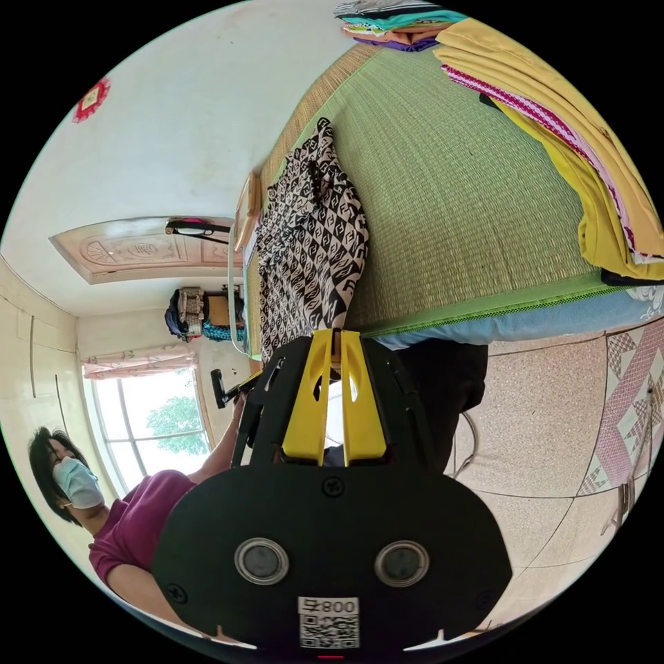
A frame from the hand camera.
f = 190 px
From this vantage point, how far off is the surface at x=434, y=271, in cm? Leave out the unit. 19.9
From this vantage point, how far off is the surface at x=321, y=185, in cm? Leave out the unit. 35.0
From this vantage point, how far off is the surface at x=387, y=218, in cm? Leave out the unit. 24.7
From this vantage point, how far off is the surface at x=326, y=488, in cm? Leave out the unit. 4.5
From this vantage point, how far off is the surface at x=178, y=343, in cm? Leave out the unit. 226.6
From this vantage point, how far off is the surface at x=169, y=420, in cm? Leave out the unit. 214.7
